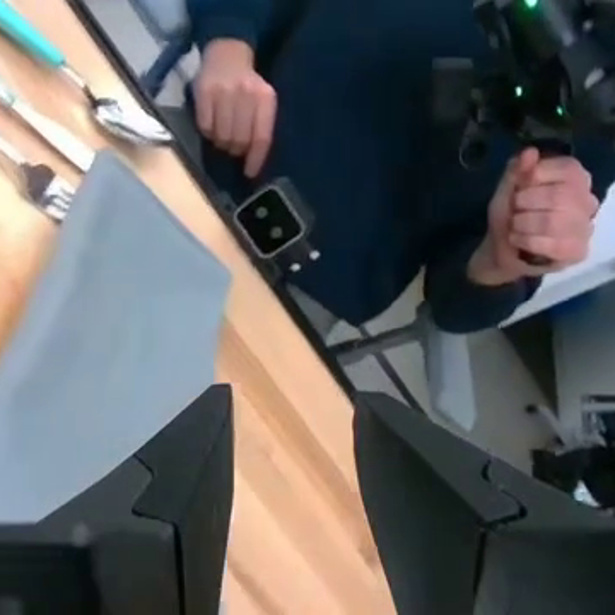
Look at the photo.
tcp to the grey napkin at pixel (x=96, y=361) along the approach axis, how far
about 16.9 centimetres
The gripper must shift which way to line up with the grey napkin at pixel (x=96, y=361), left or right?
left
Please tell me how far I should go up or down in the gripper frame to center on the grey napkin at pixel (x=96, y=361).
down 6.9 centimetres
